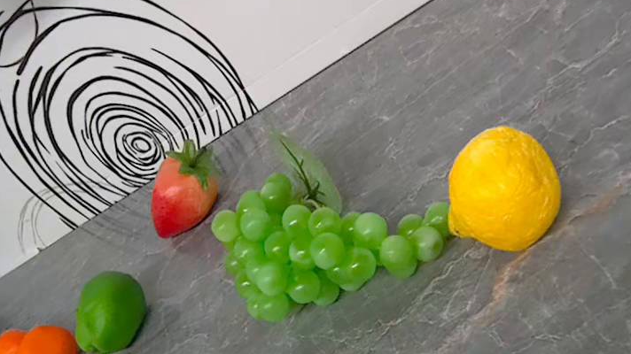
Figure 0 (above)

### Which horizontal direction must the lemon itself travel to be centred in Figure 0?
left

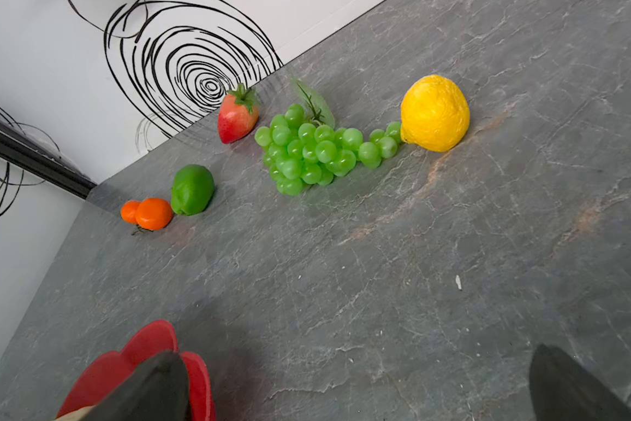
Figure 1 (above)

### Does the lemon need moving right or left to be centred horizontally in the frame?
left

